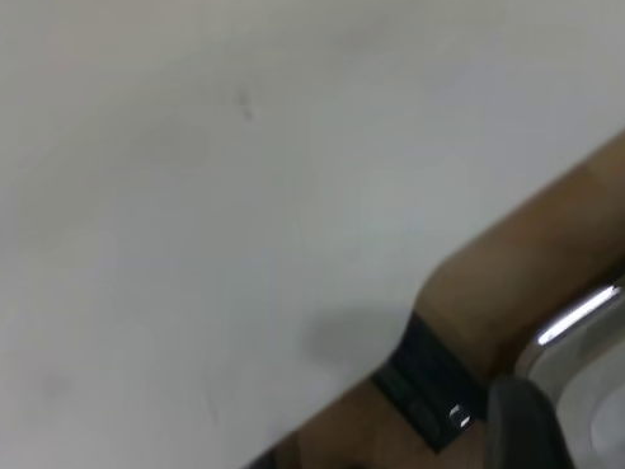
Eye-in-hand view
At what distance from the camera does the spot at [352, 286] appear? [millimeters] 417 mm.
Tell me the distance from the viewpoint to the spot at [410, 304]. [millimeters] 414 mm.
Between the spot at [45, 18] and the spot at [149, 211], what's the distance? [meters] 0.119 m.
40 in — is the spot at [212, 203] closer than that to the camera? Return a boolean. True
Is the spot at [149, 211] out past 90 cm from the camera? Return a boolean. False
